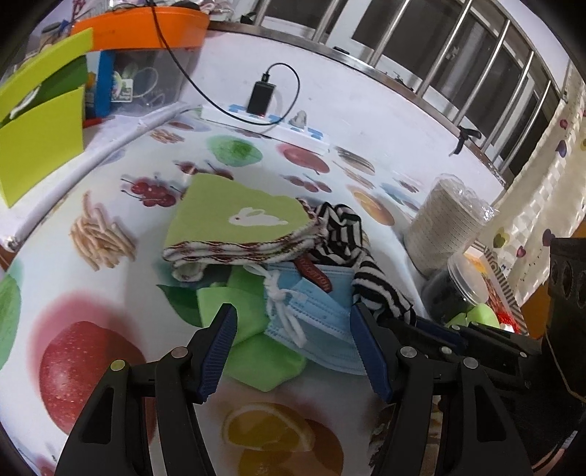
The blue face mask at (319, 319) and the point at (244, 157) are 24.6 cm apart.
As far as I can tell, the light green cloth at (253, 330) is 12.3 cm from the camera.
The distance separating the fruit-print tablecloth at (110, 293) and the light green cloth at (253, 330) is roughly 9.7 cm.
The white rabbit at (238, 216) has a depth from the camera of 16.3 cm.
